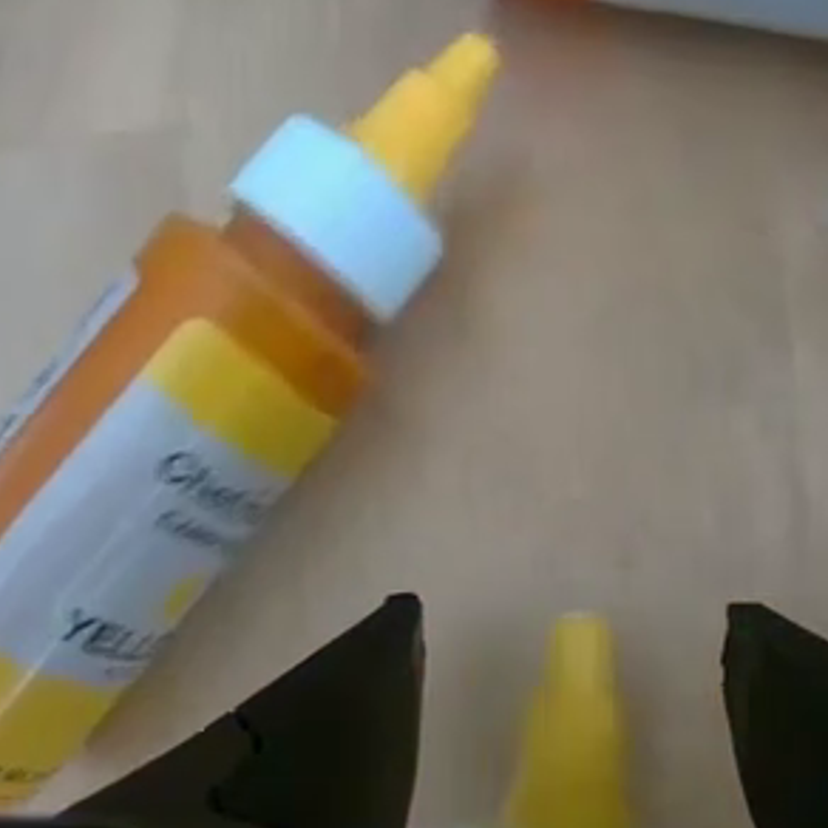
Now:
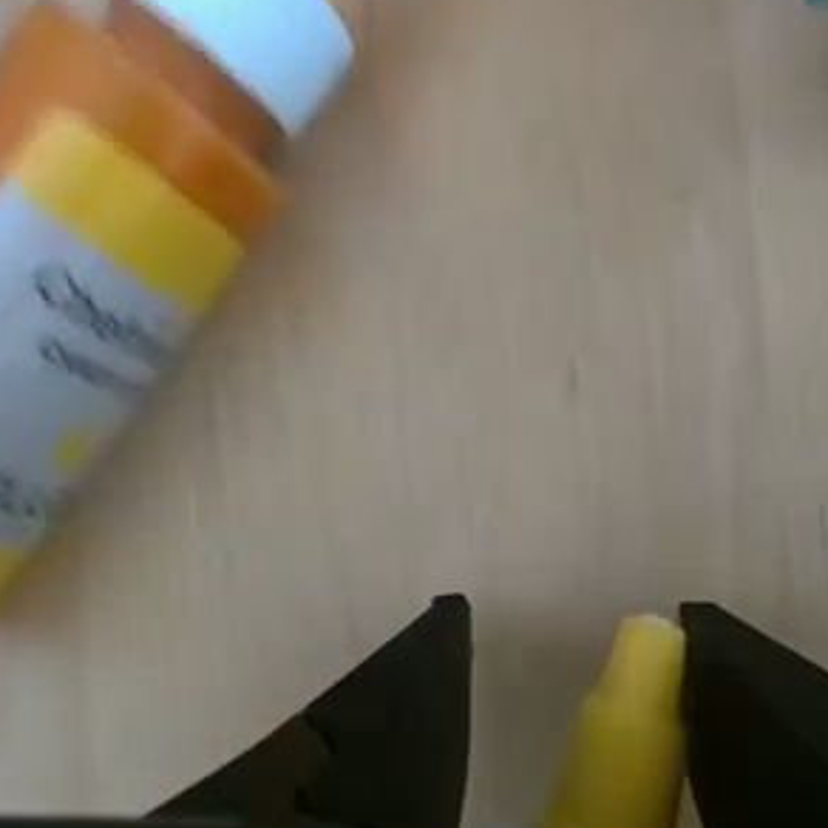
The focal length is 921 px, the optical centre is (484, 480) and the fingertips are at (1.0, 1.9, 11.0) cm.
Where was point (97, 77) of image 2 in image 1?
[219, 283]
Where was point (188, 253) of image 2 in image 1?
[290, 432]
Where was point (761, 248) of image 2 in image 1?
[803, 433]
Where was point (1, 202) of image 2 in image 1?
[131, 394]
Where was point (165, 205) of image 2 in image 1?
[272, 391]
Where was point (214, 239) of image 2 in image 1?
[313, 418]
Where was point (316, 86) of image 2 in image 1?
[406, 281]
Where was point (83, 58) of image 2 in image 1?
[207, 266]
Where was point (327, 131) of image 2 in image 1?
[414, 316]
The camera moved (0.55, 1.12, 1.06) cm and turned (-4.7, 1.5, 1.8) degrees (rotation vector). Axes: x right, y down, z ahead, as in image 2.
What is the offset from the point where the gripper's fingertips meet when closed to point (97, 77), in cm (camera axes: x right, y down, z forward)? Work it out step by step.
Match in image 1: (219, 283)
Lens distortion: small
Corrected for the turn = (219, 283) rotated by (4.7, -1.5, -1.8) degrees = (179, 210)
Parallax in y = 210 - 77 = 133 px
Pixels from centre = 210 - 480 = -270 px
Depth = (focal length * move down - pixels from centre * move ahead) / parallax = (921 * 1.12 - (-270) * 1.06) / 133 = (1031.52 - (-286.2)) / 133 = 1317.72 / 133 = 9.9 cm
Right of the camera = (x - centre x) * depth / focal length = (97 - 484) * 9.9 / 921 = -4.2 cm
Down from the camera = (y - centre y) * depth / focal length = (77 - 480) * 9.9 / 921 = -4.3 cm
From the fingertips = (right, down, depth) - fingertips = (-4.2, -4.3, 9.9) - (1.0, 1.9, 11.0) = (-5.2, -6.2, -1.1) cm
Would closing now pinch that exact spot? no
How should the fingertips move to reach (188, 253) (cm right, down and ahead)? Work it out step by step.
Match in image 1: (290, 432)
Lens distortion: small
Corrected for the turn = (290, 432) rotated by (4.7, -1.5, -1.8) degrees = (260, 362)
Parallax in y = 362 - 253 = 109 px
Pixels from centre = 362 - 480 = -118 px
Depth = (focal length * move down - pixels from centre * move ahead) / parallax = (921 * 1.12 - (-118) * 1.06) / 109 = (1031.52 - (-125.08)) / 109 = 1156.6 / 109 = 10.6 cm
Right of the camera = (x - centre x) * depth / focal length = (188 - 484) * 10.6 / 921 = -3.4 cm
Down from the camera = (y - centre y) * depth / focal length = (253 - 480) * 10.6 / 921 = -2.6 cm
From the fingertips = (right, down, depth) - fingertips = (-3.4, -2.6, 10.6) - (1.0, 1.9, 11.0) = (-4.4, -4.5, -0.4) cm
Would closing now pinch that exact spot? no
